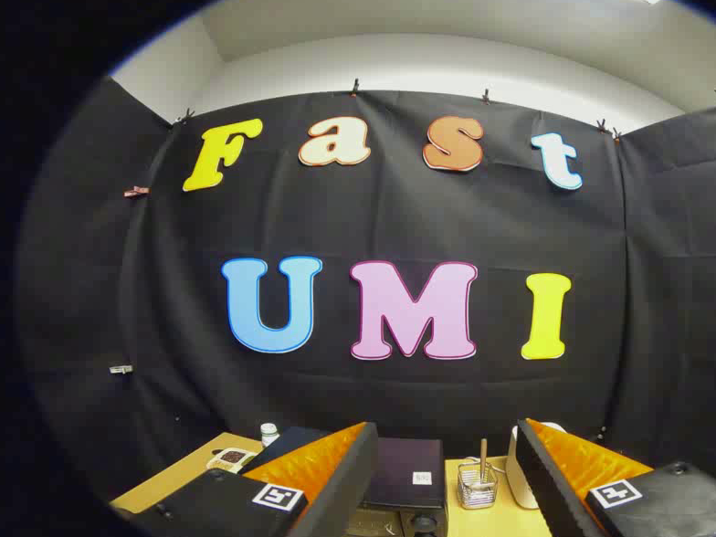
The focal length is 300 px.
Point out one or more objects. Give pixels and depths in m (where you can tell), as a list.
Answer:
- toaster oven (405, 493): 0.305 m
- wire holder (478, 486)

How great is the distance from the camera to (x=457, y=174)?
2.836ft

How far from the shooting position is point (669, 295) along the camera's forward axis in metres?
0.569

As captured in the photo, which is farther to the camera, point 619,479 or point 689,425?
point 689,425

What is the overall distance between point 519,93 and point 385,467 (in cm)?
146.6

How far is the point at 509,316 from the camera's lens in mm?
778

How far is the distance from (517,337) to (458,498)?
555 mm

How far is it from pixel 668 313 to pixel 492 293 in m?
0.639

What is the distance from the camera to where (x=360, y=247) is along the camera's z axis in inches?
34.01

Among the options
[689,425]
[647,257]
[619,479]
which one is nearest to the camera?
[619,479]

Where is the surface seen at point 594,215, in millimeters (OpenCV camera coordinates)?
(794, -243, 788)

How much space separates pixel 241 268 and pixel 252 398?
460mm

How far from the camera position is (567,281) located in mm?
768

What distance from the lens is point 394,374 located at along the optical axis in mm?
797

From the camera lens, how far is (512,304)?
30.79 inches

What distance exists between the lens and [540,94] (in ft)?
2.994

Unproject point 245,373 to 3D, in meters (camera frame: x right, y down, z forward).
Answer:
(-0.383, 0.357, 0.856)

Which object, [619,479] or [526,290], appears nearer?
[619,479]
